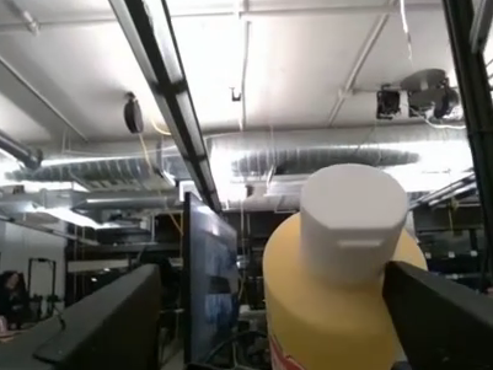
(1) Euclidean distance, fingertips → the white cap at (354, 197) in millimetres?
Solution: 31
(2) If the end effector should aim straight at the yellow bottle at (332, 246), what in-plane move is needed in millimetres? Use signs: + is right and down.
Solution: 15, -12
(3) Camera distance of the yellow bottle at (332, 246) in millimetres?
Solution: 99
